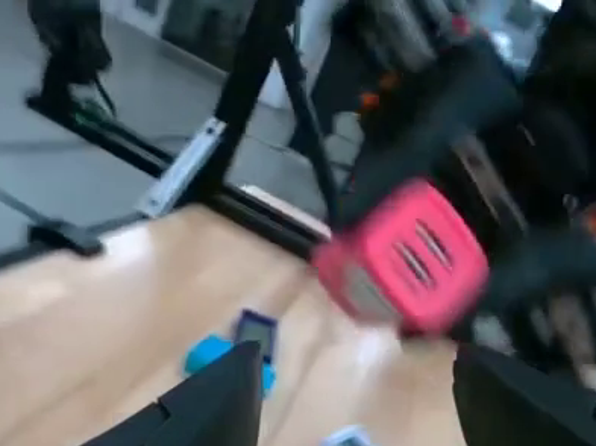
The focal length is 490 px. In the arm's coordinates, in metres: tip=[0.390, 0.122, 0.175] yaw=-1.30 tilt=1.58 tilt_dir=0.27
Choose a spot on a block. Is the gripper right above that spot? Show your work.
Block: at (405, 260)
Spot straight below the gripper: below the image
Offset right in the image ≈ 0.011 m
Offset up in the image ≈ 0.034 m
Image right, in the arm's axes = (cos(yaw), sin(yaw)) = (cos(-1.30), sin(-1.30)) = (0.267, -0.964)
Image up, in the arm's axes = (-sin(yaw), cos(yaw)) = (0.964, 0.267)
Move = offset right * image right + offset up * image up = 0.011 * (0.267, -0.964) + 0.034 * (0.964, 0.267) = (0.036, -0.002) m
Target = tip + move = (0.390, 0.122) + (0.036, -0.002) = (0.426, 0.120) m
Length of the move = sqrt(0.036^2 + (-0.002)^2) = 0.036 m
Lined up (within 0.02 m)? 0.036 >= 0.02, so no
